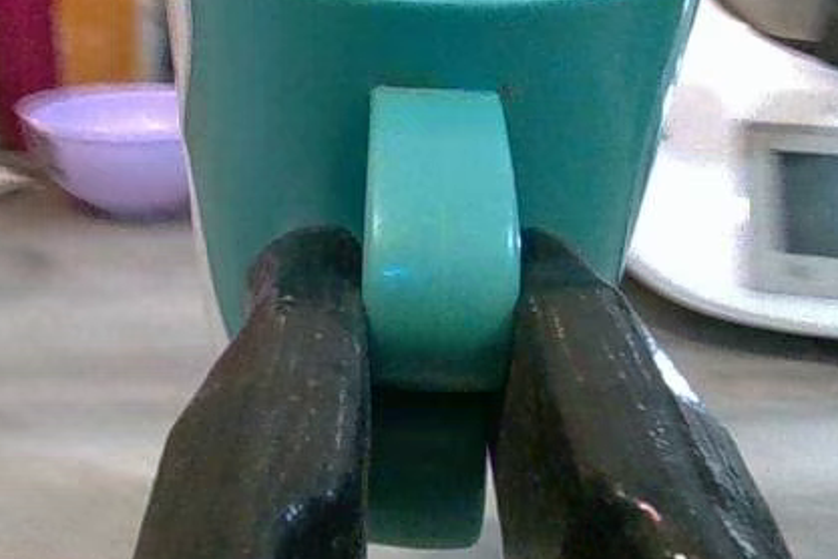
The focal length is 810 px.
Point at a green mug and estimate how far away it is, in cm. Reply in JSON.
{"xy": [437, 51], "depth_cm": 9.2}
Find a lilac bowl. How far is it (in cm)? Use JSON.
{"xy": [105, 139], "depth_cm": 46.1}
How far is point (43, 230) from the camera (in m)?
0.472
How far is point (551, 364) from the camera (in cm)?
6.7
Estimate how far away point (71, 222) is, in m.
0.484
